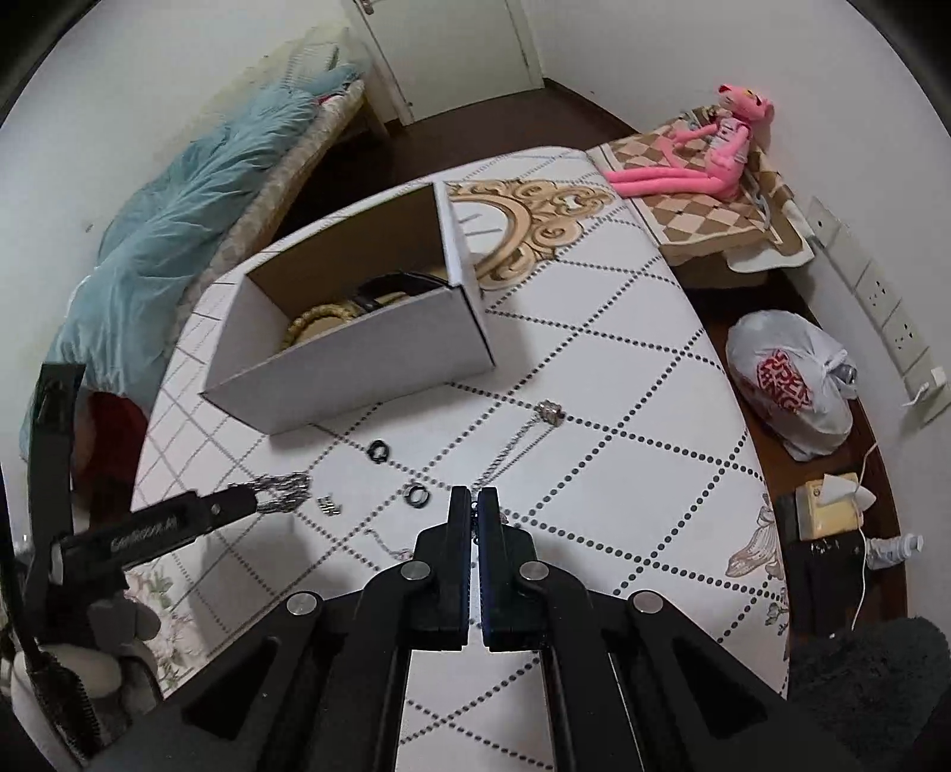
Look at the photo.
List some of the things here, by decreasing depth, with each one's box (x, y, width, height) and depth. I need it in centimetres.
- gold beaded bracelet: [280, 303, 80, 48], 27.7 cm
- silver chain necklace: [246, 472, 65, 42], 22.1 cm
- black ring: [366, 439, 24, 25], 21.5 cm
- silver chain necklace: [471, 400, 94, 104], 18.7 cm
- white cardboard box: [202, 183, 293, 251], 18.6 cm

